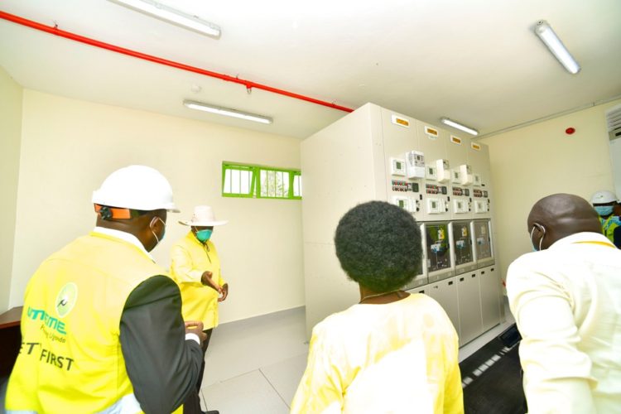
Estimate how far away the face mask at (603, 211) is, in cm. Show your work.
Edge pixels: (594, 209), (613, 208)
True size ≈ 21.4 cm
Size in pixels = √((613 - 594)² + (209 - 208)²) = 19 px
Focal length ≈ 240 px
Depth = focal length × true size / size in pixels = 240 × 21.4 / 19 = 270.3 cm
